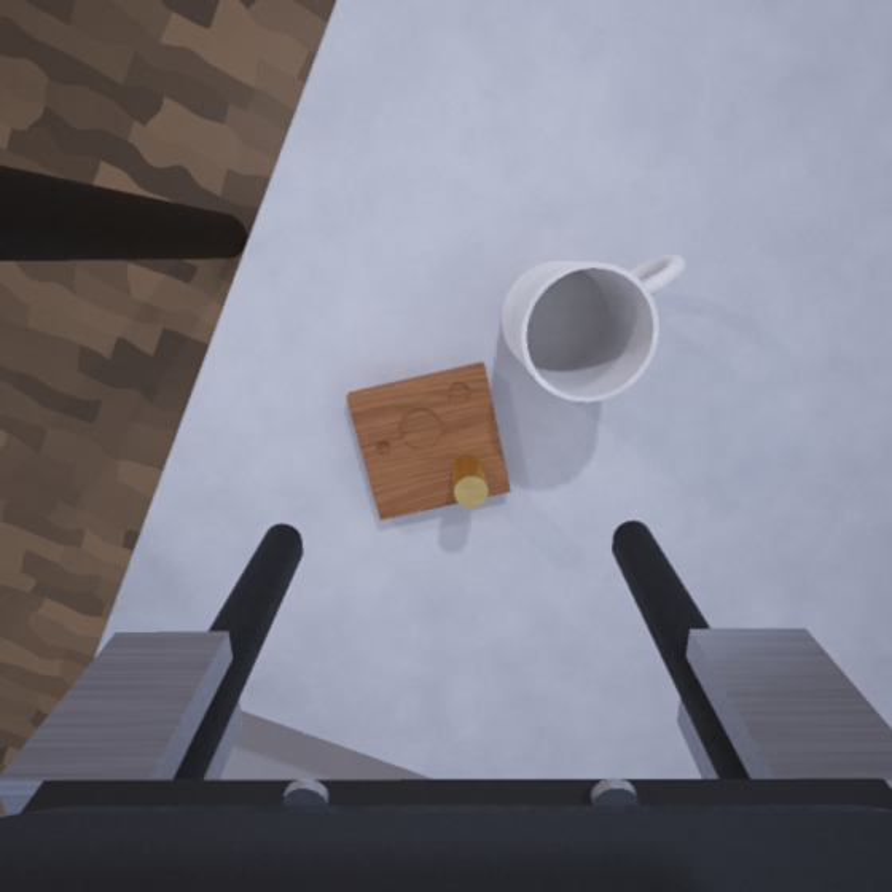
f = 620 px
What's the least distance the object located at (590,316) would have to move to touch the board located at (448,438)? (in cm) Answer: 2.2 centimeters
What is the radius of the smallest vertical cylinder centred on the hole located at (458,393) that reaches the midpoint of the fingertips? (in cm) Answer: 3.1 centimeters
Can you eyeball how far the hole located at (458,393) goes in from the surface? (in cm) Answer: 0.3 centimeters
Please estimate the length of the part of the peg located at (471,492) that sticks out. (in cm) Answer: 4.8 centimeters
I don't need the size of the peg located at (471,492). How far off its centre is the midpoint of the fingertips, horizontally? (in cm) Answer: 8.6 centimeters
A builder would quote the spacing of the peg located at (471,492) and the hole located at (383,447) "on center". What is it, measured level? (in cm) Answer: 6.3 centimeters
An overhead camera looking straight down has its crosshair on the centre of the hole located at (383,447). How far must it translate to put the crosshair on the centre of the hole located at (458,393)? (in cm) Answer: 6.8 centimeters
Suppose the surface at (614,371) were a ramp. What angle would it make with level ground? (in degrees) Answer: 90 degrees
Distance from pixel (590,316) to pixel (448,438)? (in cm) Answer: 13.4 centimeters
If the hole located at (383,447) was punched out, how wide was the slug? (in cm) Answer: 1.1 centimeters
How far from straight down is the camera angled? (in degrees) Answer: 17 degrees
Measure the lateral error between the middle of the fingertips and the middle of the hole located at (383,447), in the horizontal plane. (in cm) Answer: 7.8 centimeters
